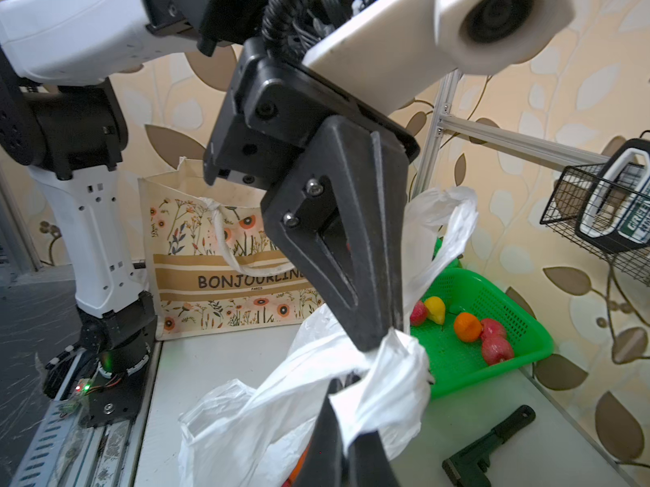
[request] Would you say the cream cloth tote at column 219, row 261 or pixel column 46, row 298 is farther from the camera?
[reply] pixel column 46, row 298
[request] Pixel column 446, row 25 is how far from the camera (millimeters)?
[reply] approx. 85 mm
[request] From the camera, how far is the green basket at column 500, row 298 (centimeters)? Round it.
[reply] approx. 62 cm
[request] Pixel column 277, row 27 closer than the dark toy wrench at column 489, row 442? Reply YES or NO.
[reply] YES
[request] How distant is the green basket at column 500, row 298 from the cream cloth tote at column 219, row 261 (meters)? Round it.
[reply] approx. 0.63 m
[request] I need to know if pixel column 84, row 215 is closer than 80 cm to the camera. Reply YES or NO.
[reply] YES
